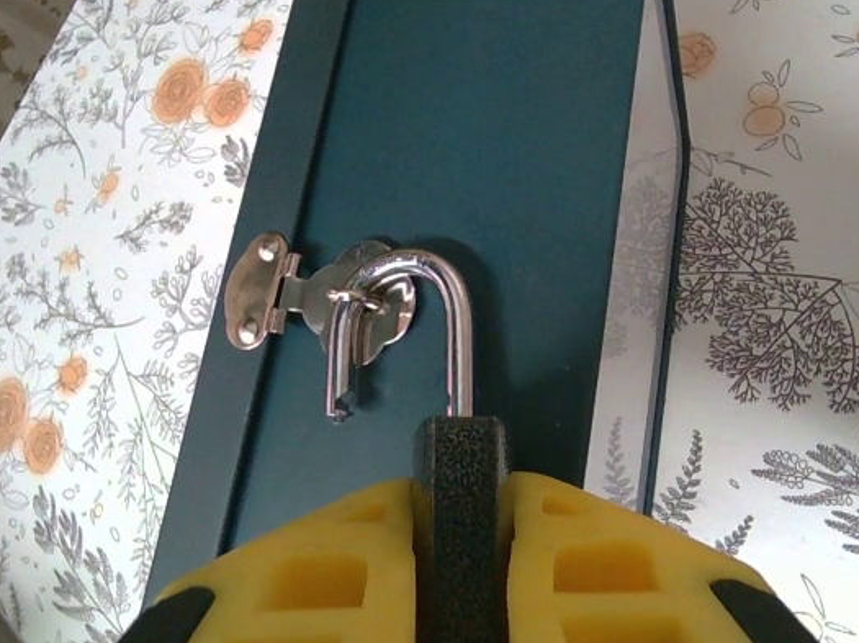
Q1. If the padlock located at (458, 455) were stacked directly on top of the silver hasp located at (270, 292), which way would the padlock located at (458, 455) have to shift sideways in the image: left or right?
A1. left

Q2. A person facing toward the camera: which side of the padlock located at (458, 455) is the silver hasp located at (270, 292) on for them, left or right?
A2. right

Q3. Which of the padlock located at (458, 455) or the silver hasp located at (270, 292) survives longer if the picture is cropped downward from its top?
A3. the padlock

